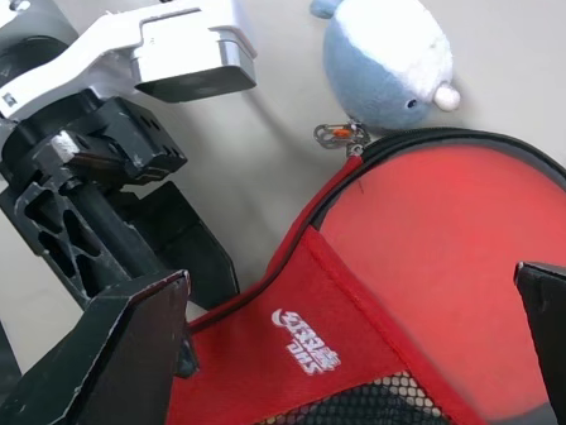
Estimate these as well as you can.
Measured from the camera, the farther of the small pale blue plush toy at (x=389, y=60) and the spot at (x=201, y=19) is the small pale blue plush toy at (x=389, y=60).
The spot at (x=0, y=6) has a depth from the camera of 17 centimeters.
The camera is separated from the spot at (x=542, y=195) by 30 centimeters.
Looking at the spot at (x=297, y=157) and the spot at (x=297, y=337), the camera sits closer to the spot at (x=297, y=337).
